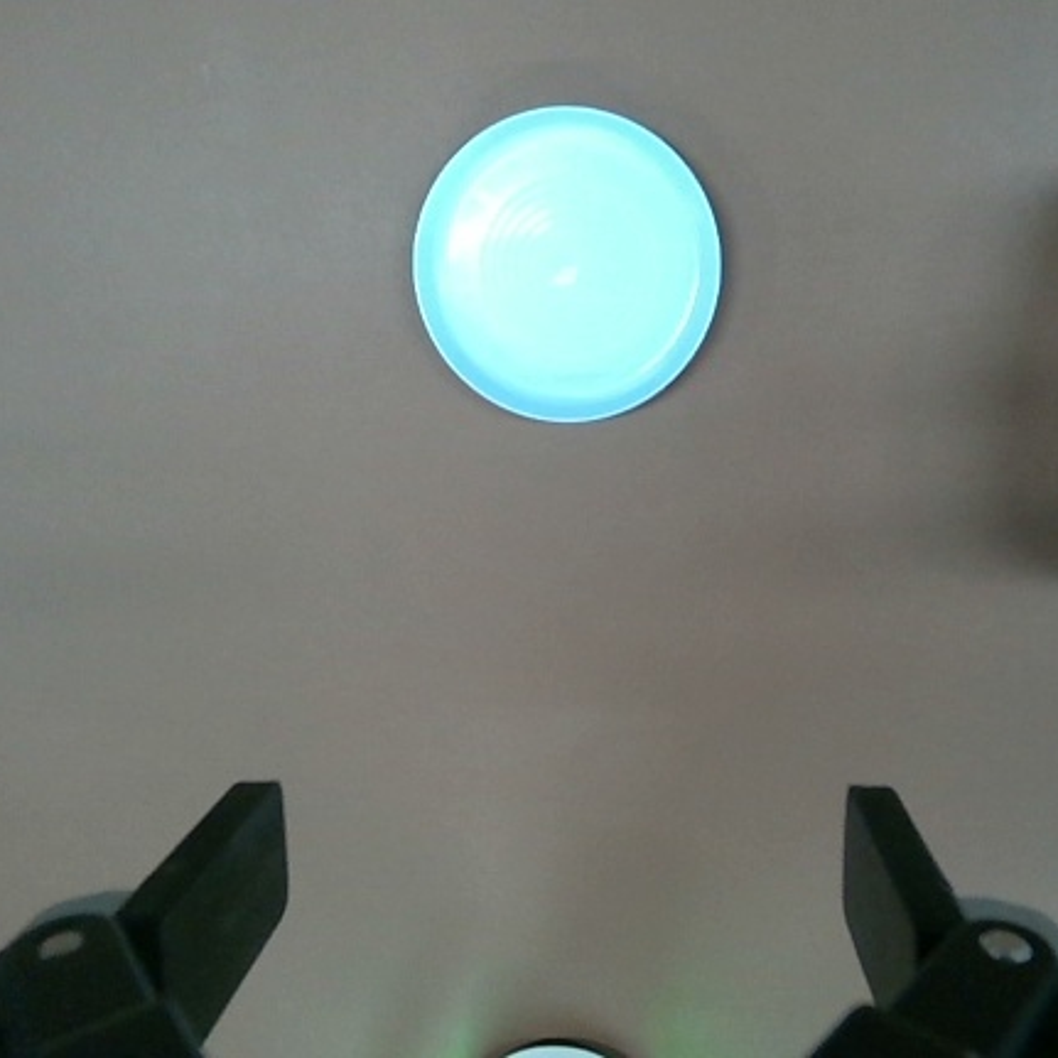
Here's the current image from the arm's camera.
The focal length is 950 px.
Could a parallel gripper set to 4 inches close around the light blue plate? Nope.
